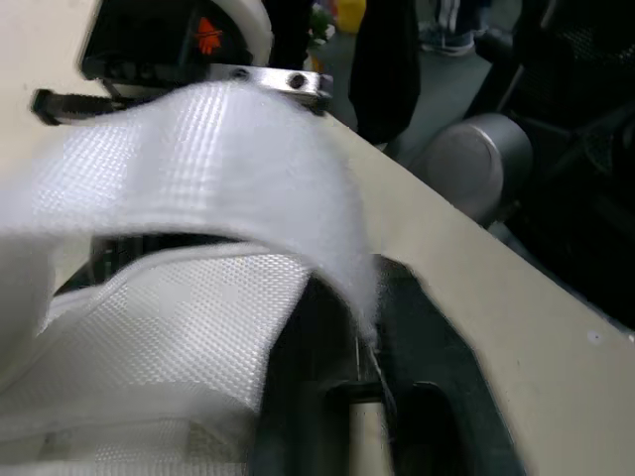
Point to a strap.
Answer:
(197, 149)

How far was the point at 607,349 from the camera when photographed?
14.5cm

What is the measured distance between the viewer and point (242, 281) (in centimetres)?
11.3

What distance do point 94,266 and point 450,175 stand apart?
29.9 centimetres

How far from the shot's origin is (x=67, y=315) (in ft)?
0.34

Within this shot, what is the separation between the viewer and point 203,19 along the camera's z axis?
12.7 centimetres

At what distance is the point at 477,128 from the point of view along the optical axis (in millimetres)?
323

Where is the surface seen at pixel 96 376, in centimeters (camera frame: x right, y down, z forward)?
(-5.2, 3.2, 9.1)

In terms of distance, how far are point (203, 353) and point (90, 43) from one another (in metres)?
0.10

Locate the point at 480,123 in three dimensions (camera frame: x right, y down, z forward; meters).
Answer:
(0.136, -0.097, 0.327)

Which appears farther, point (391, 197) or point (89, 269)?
point (391, 197)

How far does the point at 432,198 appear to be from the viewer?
18.9 centimetres

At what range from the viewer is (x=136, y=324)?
100 millimetres

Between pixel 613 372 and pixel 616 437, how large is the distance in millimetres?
23

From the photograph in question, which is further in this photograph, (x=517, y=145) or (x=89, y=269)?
(x=517, y=145)

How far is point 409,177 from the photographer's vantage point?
197 mm

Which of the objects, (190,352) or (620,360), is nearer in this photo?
(190,352)
